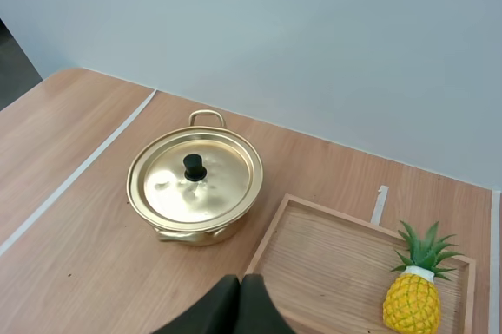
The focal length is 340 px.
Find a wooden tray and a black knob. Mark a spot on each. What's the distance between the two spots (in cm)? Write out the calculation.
Wooden tray: pixel (325, 262), depth ≈ 43.4 cm
Black knob: pixel (195, 171), depth ≈ 40.8 cm
Difference in the image plane ≈ 19.7 cm
Depth difference = 43.4 - 40.8 = 2.6 cm
Total distance = √(difference in the image plane² + depth difference²) = √(19.7² + 2.6²) = 19.9 cm
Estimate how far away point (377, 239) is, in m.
0.455
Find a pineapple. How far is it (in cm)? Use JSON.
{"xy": [412, 304], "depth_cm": 34.8}
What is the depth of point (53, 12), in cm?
58.3
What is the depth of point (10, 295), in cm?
40.3
